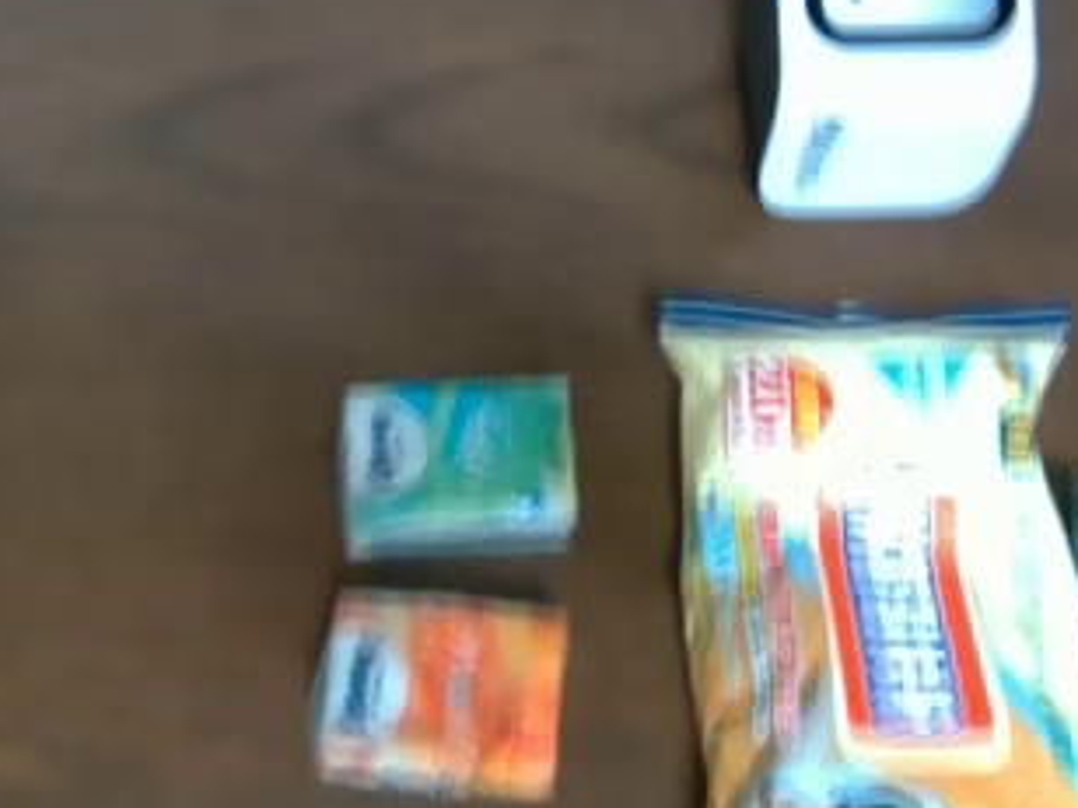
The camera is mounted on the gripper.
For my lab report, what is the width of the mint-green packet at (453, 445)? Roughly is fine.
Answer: Around 7 cm
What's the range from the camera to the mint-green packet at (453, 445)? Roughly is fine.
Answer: Around 36 cm
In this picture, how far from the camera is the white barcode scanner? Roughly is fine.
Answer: Around 37 cm
